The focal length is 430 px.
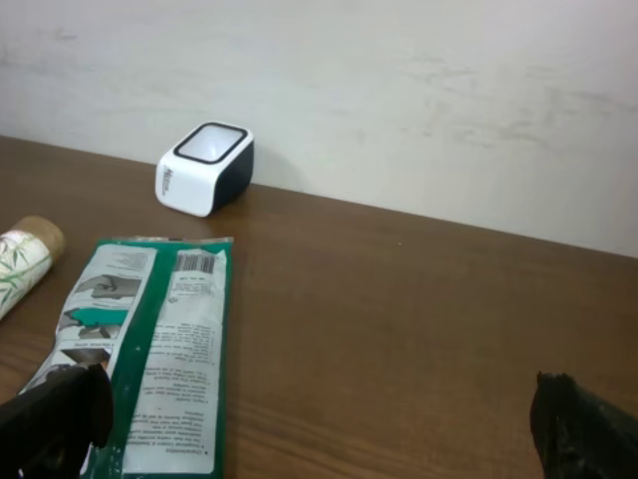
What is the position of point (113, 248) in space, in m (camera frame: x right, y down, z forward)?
(-0.205, 0.009, 0.425)

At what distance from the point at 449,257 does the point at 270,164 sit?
0.948 ft

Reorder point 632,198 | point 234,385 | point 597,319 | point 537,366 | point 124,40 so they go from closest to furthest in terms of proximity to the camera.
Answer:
1. point 234,385
2. point 537,366
3. point 597,319
4. point 632,198
5. point 124,40

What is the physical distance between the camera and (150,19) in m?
0.58

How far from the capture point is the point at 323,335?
1.228ft

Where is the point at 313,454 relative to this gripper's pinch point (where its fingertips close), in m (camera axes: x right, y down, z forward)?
(-0.002, 0.103, 0.180)

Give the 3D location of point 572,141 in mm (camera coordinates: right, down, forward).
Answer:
(310, -120, 530)

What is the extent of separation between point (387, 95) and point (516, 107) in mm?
157

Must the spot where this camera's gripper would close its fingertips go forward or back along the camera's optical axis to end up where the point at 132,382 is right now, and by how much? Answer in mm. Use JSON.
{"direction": "forward", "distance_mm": 185}

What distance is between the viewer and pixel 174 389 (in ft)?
0.93

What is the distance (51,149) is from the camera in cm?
69.3

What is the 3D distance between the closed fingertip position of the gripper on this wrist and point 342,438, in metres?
0.22

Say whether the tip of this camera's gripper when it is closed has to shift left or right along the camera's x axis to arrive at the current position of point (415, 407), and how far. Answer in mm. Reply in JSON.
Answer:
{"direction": "right", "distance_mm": 73}

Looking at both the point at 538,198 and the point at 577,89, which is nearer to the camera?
the point at 577,89

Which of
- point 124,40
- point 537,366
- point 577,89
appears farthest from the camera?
point 124,40

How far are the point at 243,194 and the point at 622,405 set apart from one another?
48.3 cm

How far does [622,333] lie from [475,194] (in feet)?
0.78

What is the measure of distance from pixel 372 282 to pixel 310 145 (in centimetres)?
24.6

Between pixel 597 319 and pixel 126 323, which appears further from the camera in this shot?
pixel 597 319

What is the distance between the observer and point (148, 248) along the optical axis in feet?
1.42

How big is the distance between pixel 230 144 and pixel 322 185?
149mm

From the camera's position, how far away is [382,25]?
1.700 ft

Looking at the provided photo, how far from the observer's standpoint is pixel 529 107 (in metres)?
0.52

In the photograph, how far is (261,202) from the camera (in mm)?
600

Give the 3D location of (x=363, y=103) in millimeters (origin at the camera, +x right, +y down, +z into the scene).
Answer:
(58, -179, 566)

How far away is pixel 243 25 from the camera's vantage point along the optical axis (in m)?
0.56
